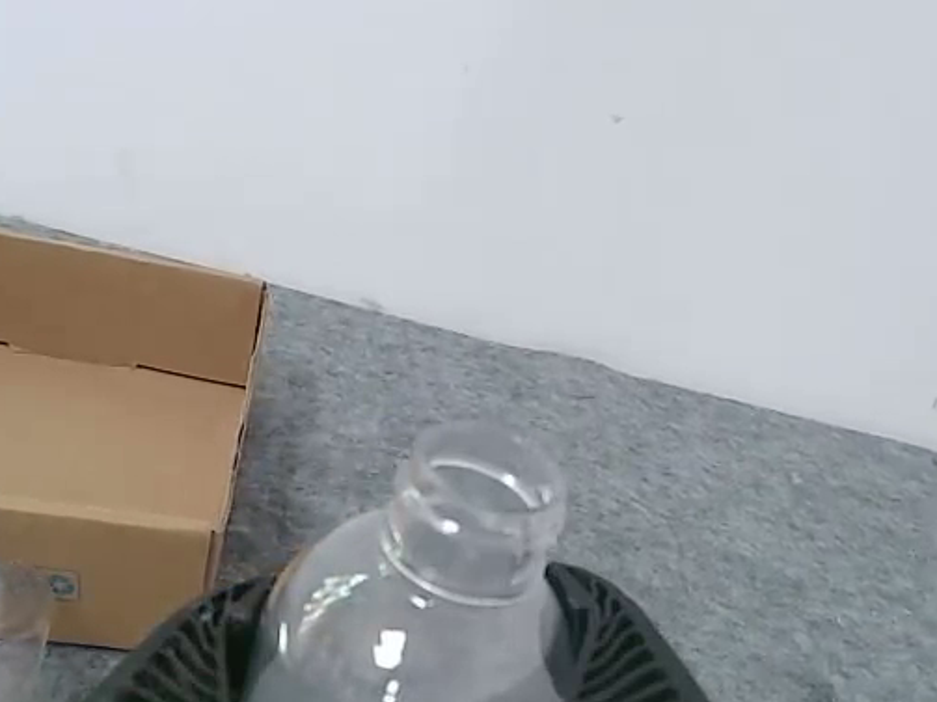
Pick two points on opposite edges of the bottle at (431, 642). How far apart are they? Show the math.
True span ~ 4.2 cm
Edge pixels: (258, 642), (563, 642)
Apparent span = 563 - 258 = 305 px
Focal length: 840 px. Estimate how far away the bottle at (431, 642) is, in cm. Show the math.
Distance = focal length * true span / apparent span = 840 * 4.2 / 305 = 11.6 cm
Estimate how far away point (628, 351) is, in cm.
55.4
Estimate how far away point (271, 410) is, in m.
0.426
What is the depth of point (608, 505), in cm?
42.9
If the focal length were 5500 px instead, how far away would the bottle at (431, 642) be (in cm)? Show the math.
Distance = focal length * true span / apparent span = 5500 * 4.2 / 305 = 75.7 cm
